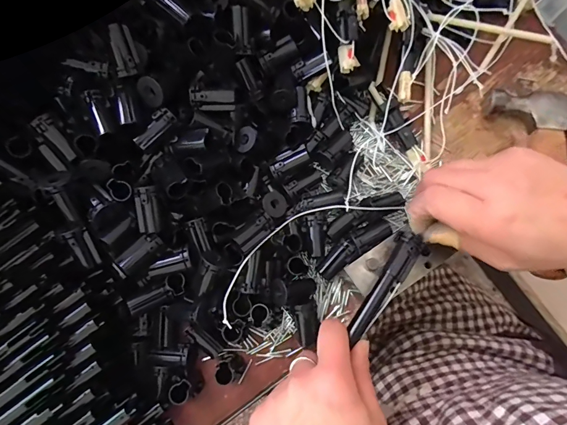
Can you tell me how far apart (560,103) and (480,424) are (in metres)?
0.280

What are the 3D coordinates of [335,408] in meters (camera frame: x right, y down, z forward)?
(0.030, 0.112, 0.209)

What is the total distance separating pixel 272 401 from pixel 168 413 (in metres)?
0.119

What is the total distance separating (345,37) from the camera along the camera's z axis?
301mm

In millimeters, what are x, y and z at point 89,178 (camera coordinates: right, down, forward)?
(-145, -25, 272)

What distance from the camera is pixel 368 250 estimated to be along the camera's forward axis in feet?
1.004

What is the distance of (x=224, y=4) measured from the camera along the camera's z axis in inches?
11.62

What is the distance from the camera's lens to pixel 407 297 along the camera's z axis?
1.327 ft

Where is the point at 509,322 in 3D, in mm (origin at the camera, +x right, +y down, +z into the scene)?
(260, 127, 419)

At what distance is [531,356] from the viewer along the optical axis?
1.231 ft

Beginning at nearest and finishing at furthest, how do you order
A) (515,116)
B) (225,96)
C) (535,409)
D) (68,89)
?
(535,409) → (68,89) → (225,96) → (515,116)

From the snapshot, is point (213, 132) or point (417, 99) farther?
point (417, 99)

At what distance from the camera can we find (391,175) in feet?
1.115

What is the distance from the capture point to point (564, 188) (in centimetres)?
21.8

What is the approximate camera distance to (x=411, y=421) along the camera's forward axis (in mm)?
267

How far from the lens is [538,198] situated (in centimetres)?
21.5

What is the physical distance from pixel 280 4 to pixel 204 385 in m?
0.322

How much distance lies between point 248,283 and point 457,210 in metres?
0.158

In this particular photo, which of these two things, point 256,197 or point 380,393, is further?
point 380,393

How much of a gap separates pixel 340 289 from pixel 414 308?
139 millimetres

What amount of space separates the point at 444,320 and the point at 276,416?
0.270m

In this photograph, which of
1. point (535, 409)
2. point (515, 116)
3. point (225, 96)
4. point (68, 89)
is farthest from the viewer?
point (515, 116)

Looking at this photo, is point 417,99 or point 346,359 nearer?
point 346,359
